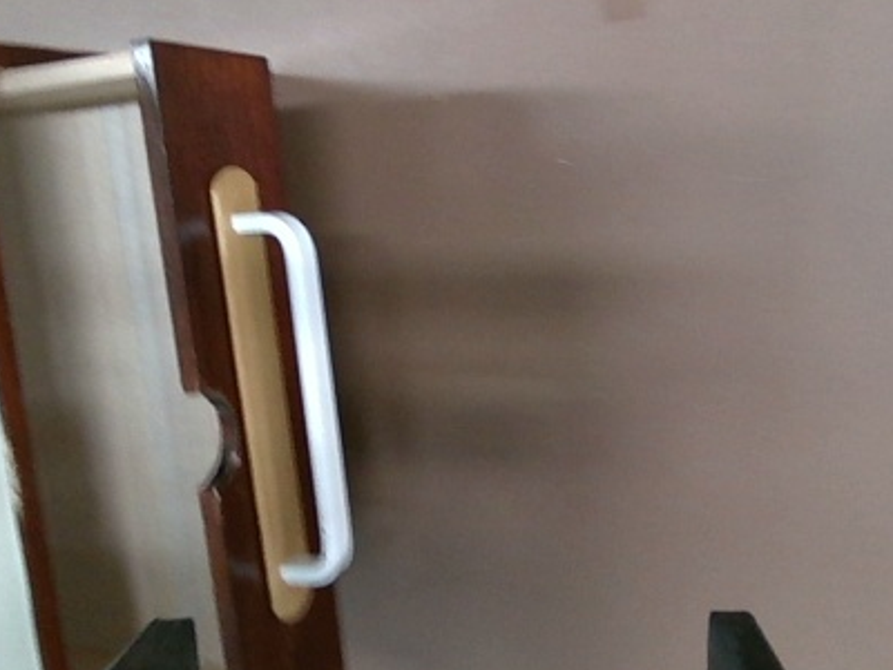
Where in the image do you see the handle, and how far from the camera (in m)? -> <309, 398>, 0.368 meters
